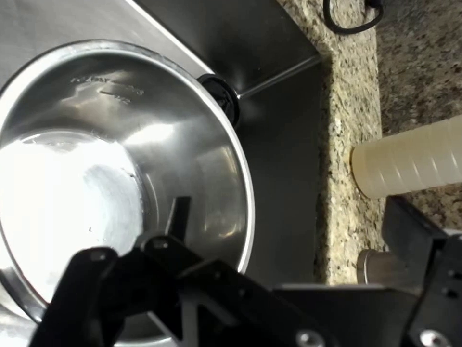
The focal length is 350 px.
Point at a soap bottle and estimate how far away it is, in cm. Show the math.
Location: (439, 147)
Endpoints: (438, 121), (455, 183)
Size in pixels = √((455 − 438)² + (183 − 121)²) = 64 px
True size ≈ 5.8 cm
Distance = focal length × true size ÷ size in pixels = 350 × 5.8 ÷ 64 = 31.7 cm
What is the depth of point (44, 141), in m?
0.310
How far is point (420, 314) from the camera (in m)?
0.076
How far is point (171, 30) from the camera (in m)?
0.439
